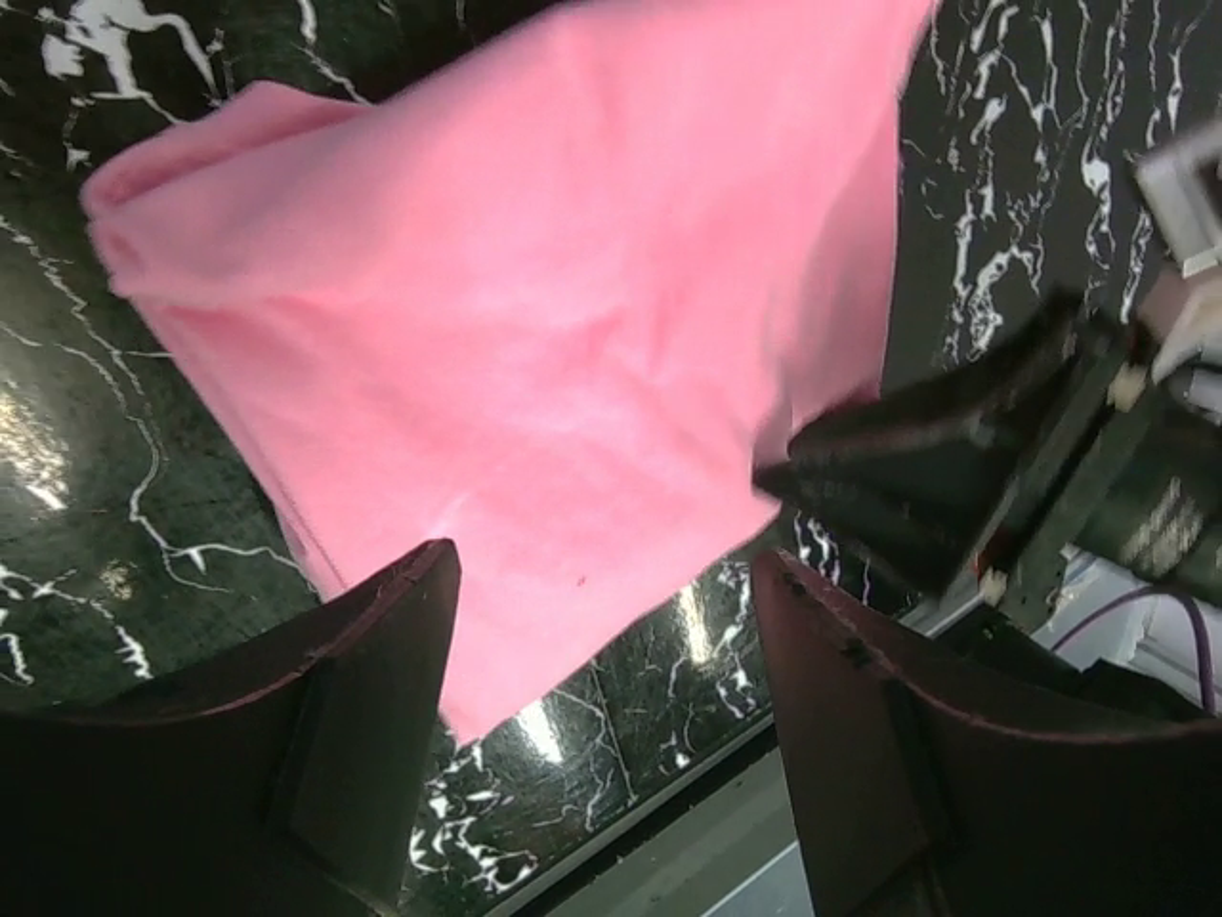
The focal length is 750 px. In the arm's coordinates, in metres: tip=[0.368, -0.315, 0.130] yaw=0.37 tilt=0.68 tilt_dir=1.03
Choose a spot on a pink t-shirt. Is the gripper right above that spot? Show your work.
Pink t-shirt: at (556, 325)
Spot straight below the gripper: (437, 408)
Offset right in the image ≈ 0.040 m
Offset up in the image ≈ 0.019 m
Image right, in the arm's axes = (cos(yaw), sin(yaw)) = (cos(0.37), sin(0.37)) = (0.932, 0.362)
Image up, in the arm's axes = (-sin(yaw), cos(yaw)) = (-0.362, 0.932)
Move = offset right × image right + offset up × image up = 0.040 × (0.932, 0.362) + 0.019 × (-0.362, 0.932) = (0.030, 0.032) m
Target = tip + move = (0.368, -0.315) + (0.030, 0.032) = (0.398, -0.283) m
Length of the move = √(0.030² + 0.032²) = 0.044 m
Lined up (within 0.02 m)? 0.044 ≥ 0.02, so no
